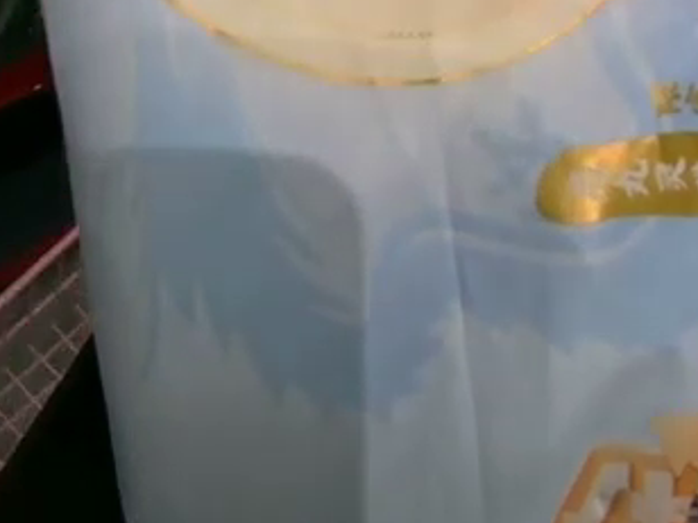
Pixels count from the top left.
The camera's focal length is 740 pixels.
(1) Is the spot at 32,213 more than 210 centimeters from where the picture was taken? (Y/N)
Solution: N
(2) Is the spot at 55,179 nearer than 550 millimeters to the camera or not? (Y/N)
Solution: N
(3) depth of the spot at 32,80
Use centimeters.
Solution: The spot at 32,80 has a depth from the camera of 76.3 centimeters.
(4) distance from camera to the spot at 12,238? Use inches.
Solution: Measured from the camera, the spot at 12,238 is 41.9 inches away.
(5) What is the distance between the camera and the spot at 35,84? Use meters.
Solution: The camera sees the spot at 35,84 at a depth of 0.769 meters.
